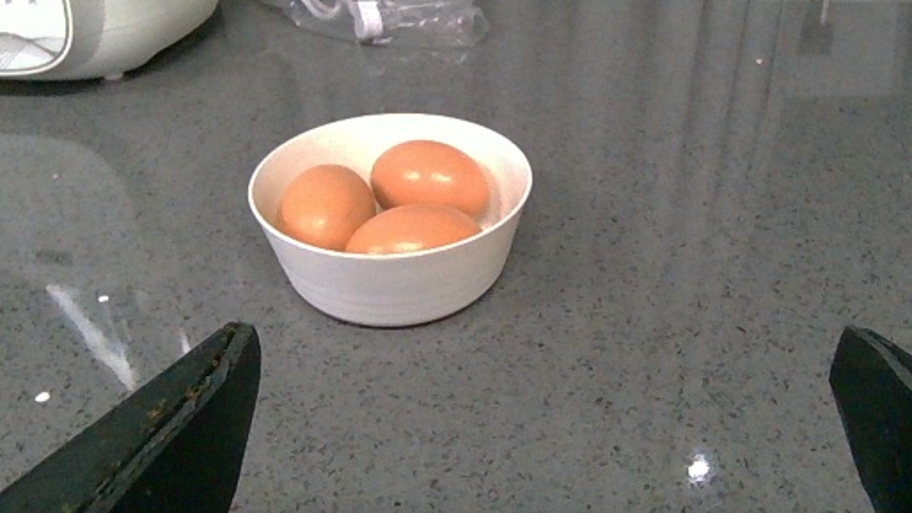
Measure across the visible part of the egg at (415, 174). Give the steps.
Real size ≈ 5.4 cm
Endpoints: (373, 170), (490, 183)
Apparent size = √((490 - 373)² + (183 - 170)²) = 118 px
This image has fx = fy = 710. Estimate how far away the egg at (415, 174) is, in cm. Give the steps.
Depth = focal length · real size / apparent size = 710 · 5.4 / 118 = 32.5 cm
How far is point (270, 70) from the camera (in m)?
0.529
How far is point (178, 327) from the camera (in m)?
0.288
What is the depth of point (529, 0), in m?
0.682
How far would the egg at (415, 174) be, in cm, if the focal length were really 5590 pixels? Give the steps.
Depth = focal length · real size / apparent size = 5590 · 5.4 / 118 = 255.8 cm
